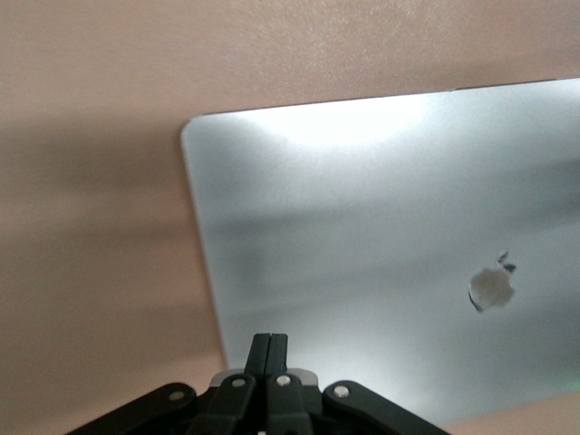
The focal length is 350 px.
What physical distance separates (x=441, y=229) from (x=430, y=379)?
0.10 meters

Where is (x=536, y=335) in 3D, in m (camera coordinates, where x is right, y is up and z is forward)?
(0.161, -0.076, 0.231)

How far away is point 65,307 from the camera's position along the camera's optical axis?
0.17 meters

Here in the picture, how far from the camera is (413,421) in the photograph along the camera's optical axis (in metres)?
0.10

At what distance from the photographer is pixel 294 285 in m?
0.18

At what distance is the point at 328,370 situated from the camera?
0.20 metres

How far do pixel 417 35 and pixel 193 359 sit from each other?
0.643 ft

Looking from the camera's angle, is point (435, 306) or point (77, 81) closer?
point (77, 81)

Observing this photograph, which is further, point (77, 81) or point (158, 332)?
point (158, 332)

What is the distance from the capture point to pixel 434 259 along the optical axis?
0.19 m

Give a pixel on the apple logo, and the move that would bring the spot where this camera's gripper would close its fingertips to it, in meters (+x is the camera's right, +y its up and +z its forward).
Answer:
[491,287], offset (0.129, 0.023, 0.045)

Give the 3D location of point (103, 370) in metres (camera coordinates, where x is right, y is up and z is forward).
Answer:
(-0.099, -0.078, 0.183)

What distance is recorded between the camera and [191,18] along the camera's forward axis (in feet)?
0.45

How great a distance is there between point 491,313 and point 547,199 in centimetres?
7.5

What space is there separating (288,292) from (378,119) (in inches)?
3.77

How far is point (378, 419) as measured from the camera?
9.6 cm

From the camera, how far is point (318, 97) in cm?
15.7

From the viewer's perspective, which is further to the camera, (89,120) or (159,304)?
(159,304)
